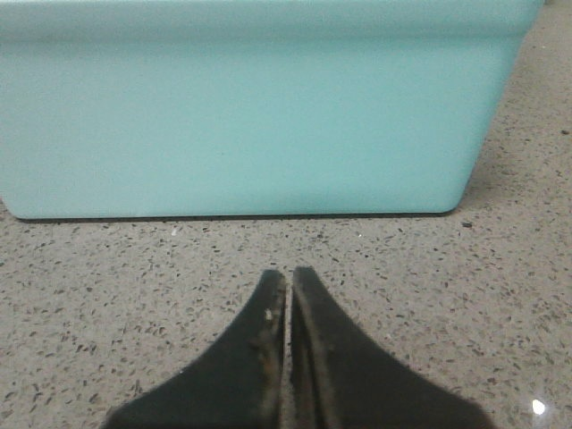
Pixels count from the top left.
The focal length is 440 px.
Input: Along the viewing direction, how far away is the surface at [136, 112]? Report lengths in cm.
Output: ~17.5cm
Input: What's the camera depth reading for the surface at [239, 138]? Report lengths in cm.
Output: ~18.4cm
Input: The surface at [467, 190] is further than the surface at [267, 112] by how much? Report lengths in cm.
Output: ~6.0cm
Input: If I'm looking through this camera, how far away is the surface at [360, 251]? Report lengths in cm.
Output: ~19.9cm
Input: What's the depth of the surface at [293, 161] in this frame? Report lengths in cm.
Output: ~19.2cm
